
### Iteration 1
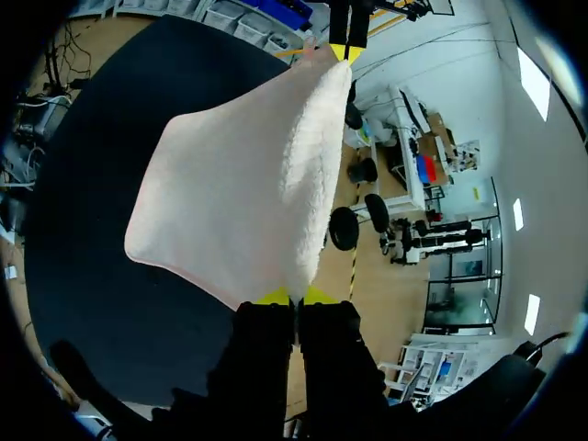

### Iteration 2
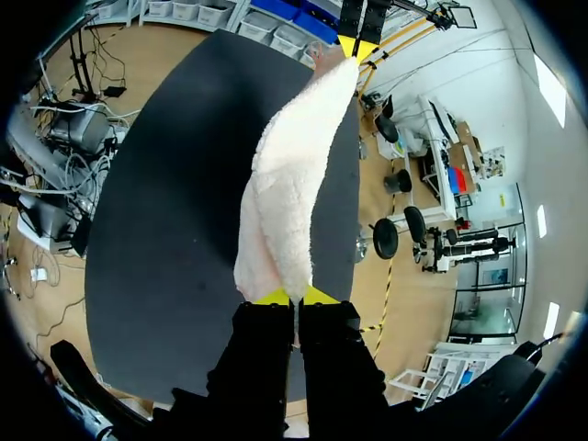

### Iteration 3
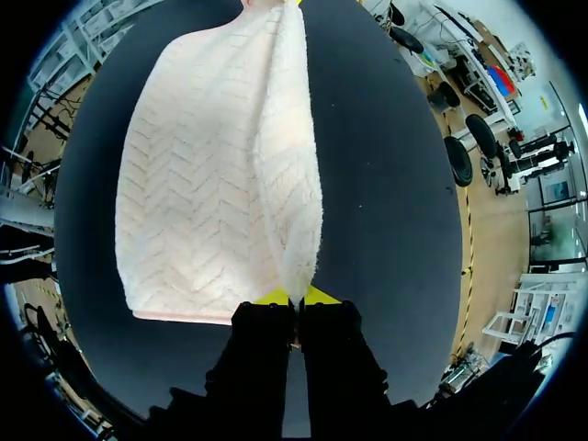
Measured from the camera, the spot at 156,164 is 0.14 m away.
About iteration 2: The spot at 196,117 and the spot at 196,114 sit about 0.01 m from each other.
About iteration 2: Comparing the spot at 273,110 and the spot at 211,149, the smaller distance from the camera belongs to the spot at 211,149.
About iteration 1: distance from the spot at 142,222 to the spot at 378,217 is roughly 1.30 m
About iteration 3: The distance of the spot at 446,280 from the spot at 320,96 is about 0.32 m.
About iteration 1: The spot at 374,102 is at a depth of 2.11 m.
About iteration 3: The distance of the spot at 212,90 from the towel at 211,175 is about 0.10 m.
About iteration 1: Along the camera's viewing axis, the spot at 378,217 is 1.26 m out.
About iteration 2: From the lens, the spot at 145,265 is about 0.28 m away.
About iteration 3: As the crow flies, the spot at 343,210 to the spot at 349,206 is 0.01 m.
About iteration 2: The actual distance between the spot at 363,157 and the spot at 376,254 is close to 0.95 m.
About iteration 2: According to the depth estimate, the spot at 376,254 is 1.73 m from the camera.
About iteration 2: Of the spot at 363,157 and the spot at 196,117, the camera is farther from the spot at 363,157.
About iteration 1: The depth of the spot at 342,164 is 1.92 m.
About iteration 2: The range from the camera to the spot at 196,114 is 0.38 m.
